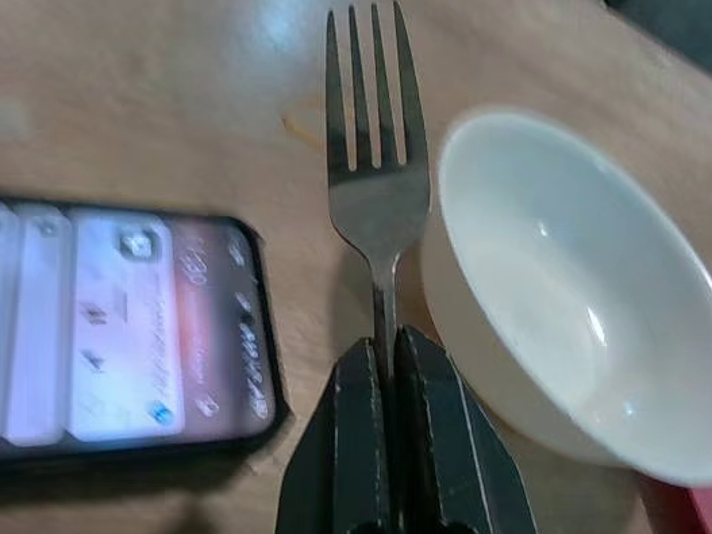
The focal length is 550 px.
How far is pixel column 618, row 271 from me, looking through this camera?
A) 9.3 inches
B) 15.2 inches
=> A)
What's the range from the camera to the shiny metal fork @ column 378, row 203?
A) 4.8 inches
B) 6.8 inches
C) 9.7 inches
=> A)
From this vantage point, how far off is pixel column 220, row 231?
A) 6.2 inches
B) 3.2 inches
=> A)
